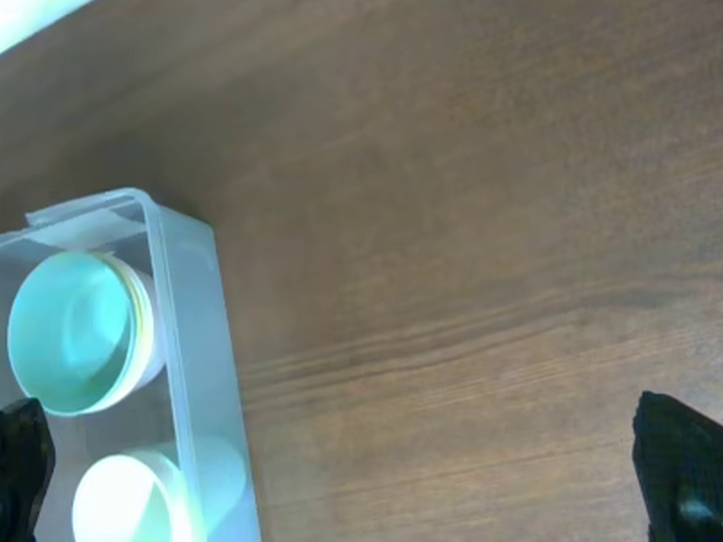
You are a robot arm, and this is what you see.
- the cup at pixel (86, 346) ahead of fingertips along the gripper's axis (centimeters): 31.4
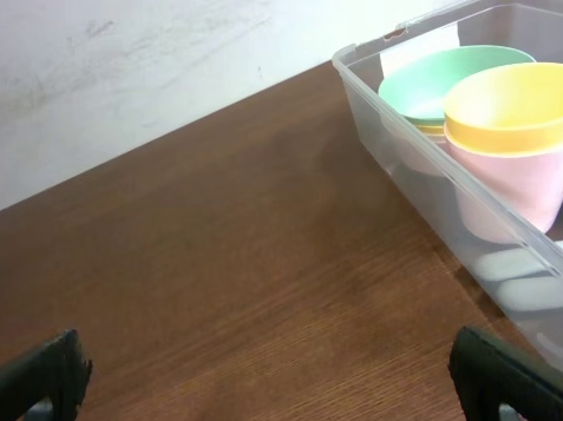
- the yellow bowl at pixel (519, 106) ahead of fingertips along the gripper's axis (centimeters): 17.9
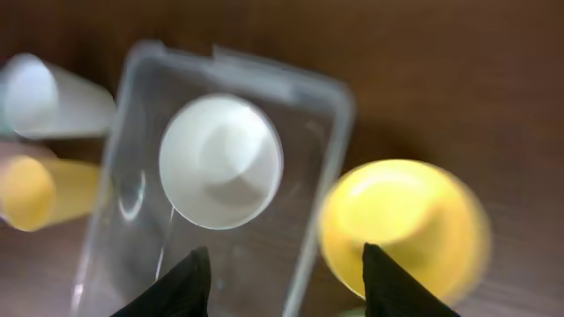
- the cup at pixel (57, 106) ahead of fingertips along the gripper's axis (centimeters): 20.8
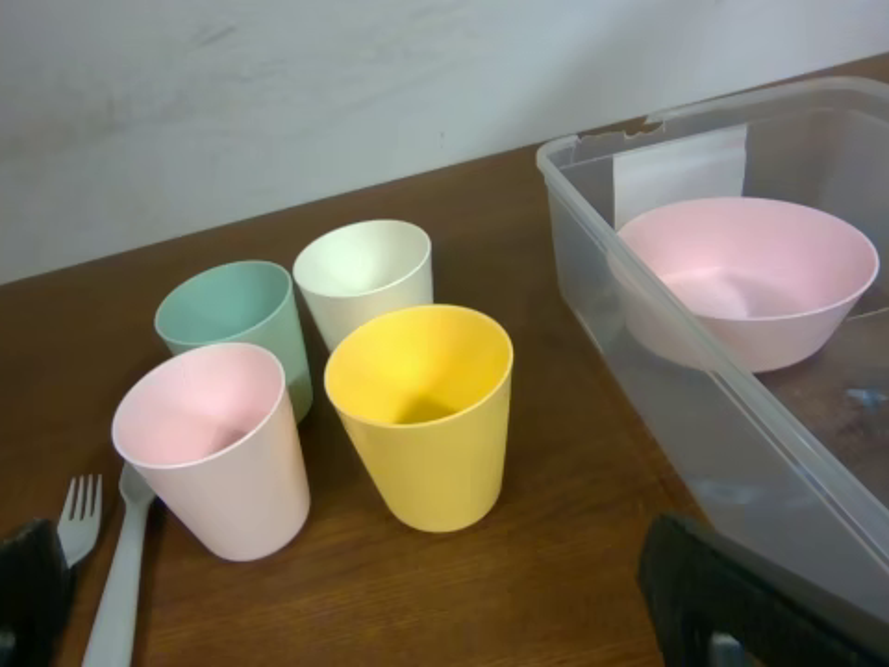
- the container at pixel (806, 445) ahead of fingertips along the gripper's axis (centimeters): 7.3
